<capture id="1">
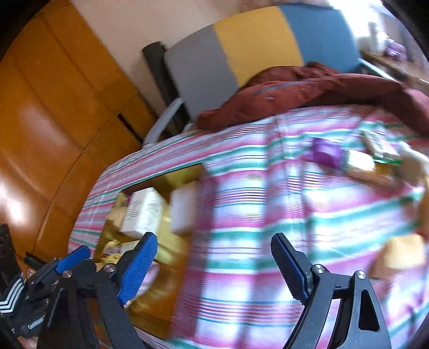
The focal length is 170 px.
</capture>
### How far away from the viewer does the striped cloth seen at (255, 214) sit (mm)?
239

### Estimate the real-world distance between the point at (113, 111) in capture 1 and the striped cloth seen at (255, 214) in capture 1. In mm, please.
1238

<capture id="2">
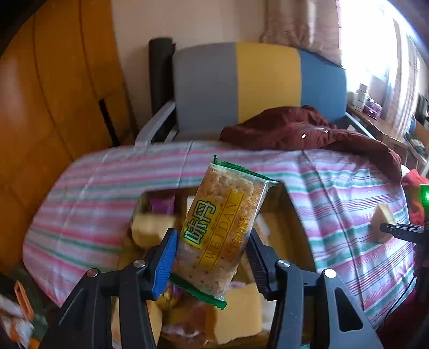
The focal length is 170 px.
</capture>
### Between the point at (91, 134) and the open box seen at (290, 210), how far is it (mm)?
1064

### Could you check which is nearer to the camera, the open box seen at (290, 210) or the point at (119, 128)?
open box seen at (290, 210)

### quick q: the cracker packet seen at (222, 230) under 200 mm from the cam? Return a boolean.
True

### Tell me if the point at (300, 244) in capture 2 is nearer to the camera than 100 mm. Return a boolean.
False

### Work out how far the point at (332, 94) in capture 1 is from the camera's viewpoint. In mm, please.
275

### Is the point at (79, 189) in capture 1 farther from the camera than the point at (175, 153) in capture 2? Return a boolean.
True

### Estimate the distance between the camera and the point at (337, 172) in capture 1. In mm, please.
206

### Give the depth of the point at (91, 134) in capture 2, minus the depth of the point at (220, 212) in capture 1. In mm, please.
509

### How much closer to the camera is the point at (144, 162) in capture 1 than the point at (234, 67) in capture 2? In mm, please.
201

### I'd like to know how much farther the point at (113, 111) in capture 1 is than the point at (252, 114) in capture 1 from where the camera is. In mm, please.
609

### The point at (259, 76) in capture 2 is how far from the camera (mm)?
732

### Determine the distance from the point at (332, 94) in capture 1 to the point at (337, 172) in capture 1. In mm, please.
233

